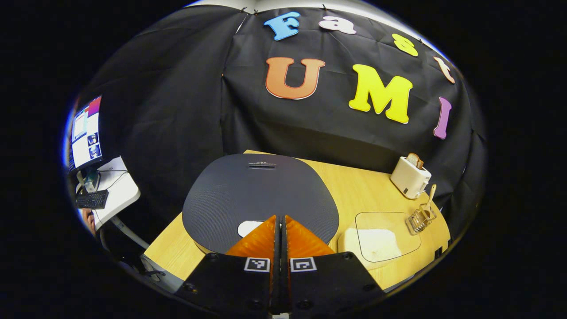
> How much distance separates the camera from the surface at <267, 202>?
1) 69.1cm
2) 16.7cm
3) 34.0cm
2
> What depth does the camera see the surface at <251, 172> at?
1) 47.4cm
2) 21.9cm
2
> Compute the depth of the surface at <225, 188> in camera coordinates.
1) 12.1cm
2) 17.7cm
2
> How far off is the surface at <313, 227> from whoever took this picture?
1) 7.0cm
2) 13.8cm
2
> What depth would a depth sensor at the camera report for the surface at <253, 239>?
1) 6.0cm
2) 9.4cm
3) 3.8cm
2
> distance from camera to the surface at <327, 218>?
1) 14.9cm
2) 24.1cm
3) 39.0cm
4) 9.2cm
1
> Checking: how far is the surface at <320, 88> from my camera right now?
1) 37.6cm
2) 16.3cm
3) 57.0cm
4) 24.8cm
3
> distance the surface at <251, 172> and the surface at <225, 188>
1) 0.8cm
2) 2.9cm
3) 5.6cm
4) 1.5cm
3
